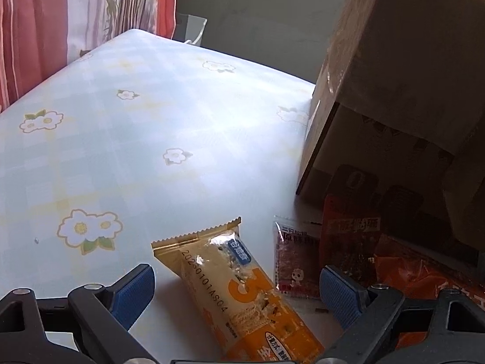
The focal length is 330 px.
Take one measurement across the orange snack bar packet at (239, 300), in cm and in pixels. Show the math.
Physical span ≈ 4.3 cm
Edges: (206, 322), (271, 280)
Span in the image = sqrt((271 - 206)^2 + (322 - 280)^2) = 77 px
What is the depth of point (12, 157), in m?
0.240
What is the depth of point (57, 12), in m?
0.344
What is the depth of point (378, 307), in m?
0.085
